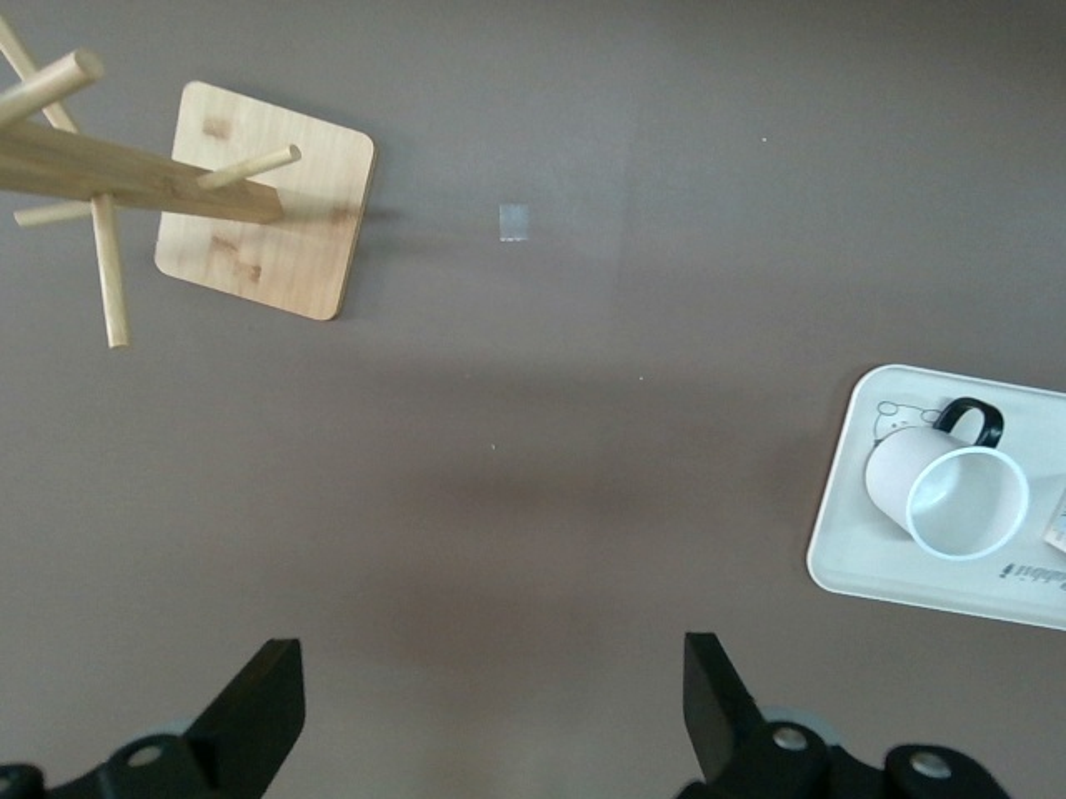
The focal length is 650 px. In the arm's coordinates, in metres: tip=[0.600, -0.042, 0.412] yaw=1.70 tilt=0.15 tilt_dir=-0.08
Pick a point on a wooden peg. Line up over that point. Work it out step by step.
Wooden peg: at (290, 153)
Going straight down, the gripper lands at: (541, 367)
Error right in the picture ≈ -0.141 m
Error up in the picture ≈ 0.159 m
Picture right, in the arm's axes = (cos(yaw), sin(yaw)) = (cos(1.70), sin(1.70)) = (-0.129, 0.992)
Picture up, in the arm's axes = (-sin(yaw), cos(yaw)) = (-0.992, -0.129)
Move = error right × picture right + error up × picture up = -0.141 × (-0.129, 0.992) + 0.159 × (-0.992, -0.129) = (-0.140, -0.160) m
Goal = tip + move = (0.600, -0.042) + (-0.140, -0.160) = (0.460, -0.202) m
Length of the move = √((-0.140)² + (-0.160)²) = 0.213 m
Lined up before moving (within 0.02 m)? 0.213 ≥ 0.02, so no
